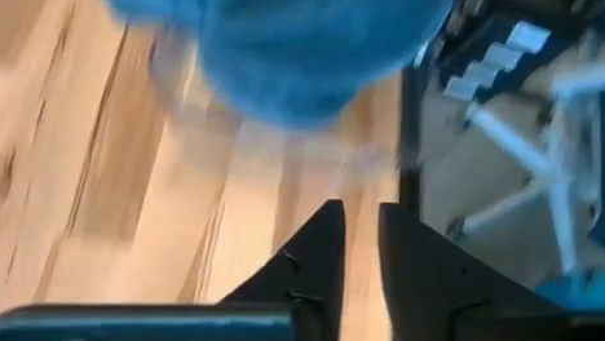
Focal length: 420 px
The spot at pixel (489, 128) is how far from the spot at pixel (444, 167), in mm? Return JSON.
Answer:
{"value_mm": 236}
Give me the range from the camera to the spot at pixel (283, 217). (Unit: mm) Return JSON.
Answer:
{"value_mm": 302}
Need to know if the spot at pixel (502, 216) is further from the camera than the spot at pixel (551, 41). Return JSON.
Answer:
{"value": true}
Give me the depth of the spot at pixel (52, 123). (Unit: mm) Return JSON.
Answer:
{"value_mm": 280}
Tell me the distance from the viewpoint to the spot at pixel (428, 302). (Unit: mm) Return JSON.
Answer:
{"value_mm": 70}
